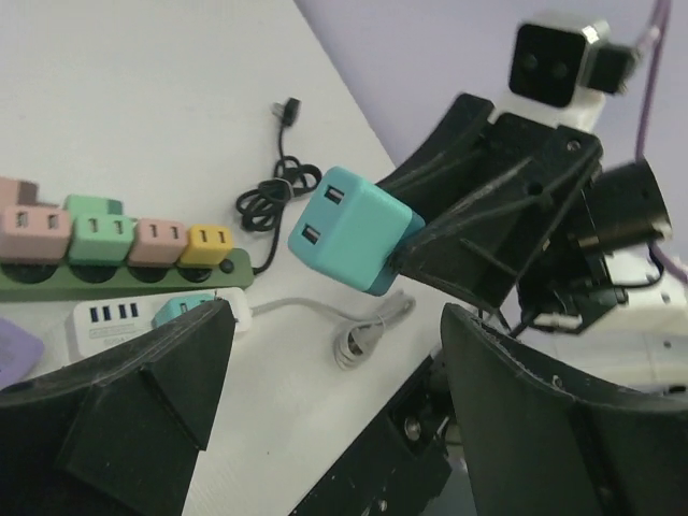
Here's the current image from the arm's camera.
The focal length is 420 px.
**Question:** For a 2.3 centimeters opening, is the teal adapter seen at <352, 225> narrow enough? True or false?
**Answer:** false

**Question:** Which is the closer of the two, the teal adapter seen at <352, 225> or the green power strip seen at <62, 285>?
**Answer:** teal adapter

